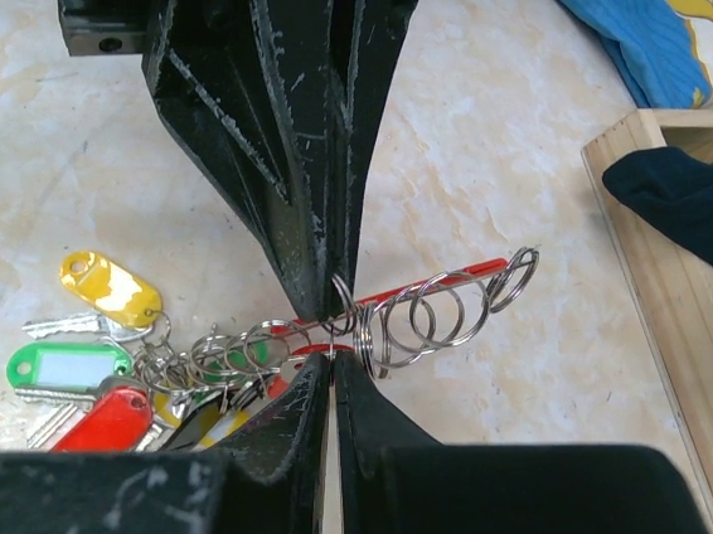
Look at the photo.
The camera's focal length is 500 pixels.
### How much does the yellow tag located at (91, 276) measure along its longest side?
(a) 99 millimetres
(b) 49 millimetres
b

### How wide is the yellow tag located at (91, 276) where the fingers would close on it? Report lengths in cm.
2.1 centimetres.

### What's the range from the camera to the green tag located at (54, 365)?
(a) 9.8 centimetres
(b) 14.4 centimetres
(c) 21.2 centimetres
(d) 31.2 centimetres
c

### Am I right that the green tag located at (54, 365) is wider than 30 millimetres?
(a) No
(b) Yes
a

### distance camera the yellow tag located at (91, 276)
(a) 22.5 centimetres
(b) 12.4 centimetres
a

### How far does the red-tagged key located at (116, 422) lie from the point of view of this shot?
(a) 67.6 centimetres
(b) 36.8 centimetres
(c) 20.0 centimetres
c

